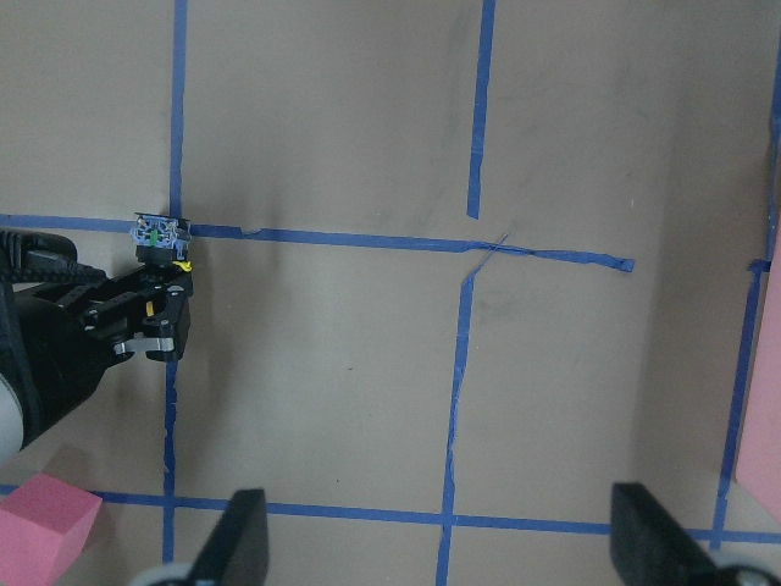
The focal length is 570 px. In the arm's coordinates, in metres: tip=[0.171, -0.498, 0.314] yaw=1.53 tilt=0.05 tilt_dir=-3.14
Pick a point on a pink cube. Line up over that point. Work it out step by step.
Pink cube: at (46, 515)
Spot straight below the gripper: (411, 342)
Gap right in the image ≈ -0.292 m
Gap up in the image ≈ -0.128 m
Image right, in the arm's axes = (cos(yaw), sin(yaw)) = (cos(1.53), sin(1.53)) = (0.041, 0.999)
Image up, in the arm's axes = (-sin(yaw), cos(yaw)) = (-0.999, 0.041)
Move = gap right × image right + gap up × image up = -0.292 × (0.041, 0.999) + (-0.128) × (-0.999, 0.041) = (0.116, -0.297) m
Goal = tip + move = (0.171, -0.498) + (0.116, -0.297) = (0.287, -0.795) m
Length of the move = √(0.116² + (-0.297)²) = 0.319 m
Lined up before the move (within 0.02 m)? 0.319 ≥ 0.02, so no
